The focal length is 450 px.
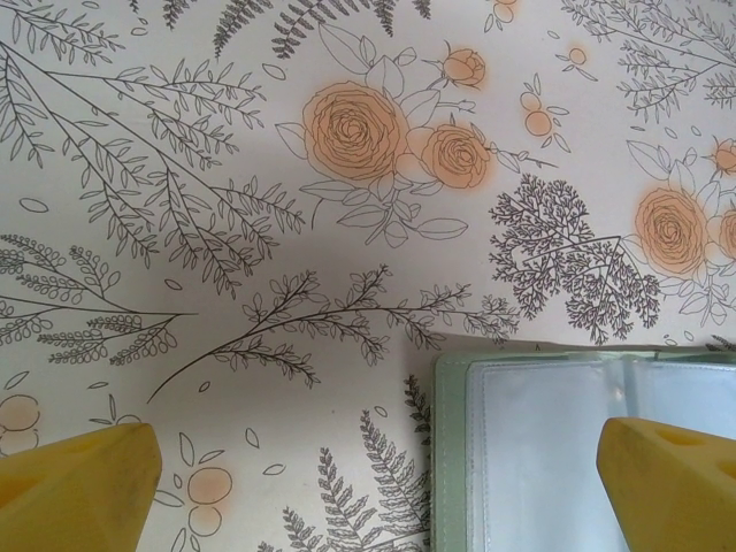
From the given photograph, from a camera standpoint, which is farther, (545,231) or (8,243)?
(545,231)

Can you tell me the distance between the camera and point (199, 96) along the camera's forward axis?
0.506ft

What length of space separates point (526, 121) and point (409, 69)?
0.053 metres

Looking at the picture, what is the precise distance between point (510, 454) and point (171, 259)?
0.435ft

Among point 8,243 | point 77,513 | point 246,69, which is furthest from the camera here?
point 246,69

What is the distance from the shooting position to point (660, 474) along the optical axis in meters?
0.081

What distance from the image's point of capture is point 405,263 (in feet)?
0.537

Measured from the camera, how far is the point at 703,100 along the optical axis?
0.216m

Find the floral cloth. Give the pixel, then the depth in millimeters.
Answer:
[231,174], 153 millimeters

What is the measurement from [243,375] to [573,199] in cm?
14.8

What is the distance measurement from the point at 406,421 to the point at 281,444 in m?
0.043

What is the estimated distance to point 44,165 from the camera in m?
0.139

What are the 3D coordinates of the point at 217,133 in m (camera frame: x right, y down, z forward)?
(-0.053, -0.049, 0.154)

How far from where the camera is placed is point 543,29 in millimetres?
198

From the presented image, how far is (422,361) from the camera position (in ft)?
0.524

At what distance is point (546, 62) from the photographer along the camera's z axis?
19.5cm

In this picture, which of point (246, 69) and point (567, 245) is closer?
point (246, 69)

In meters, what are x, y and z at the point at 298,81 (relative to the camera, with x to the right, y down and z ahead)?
(-0.027, -0.072, 0.164)
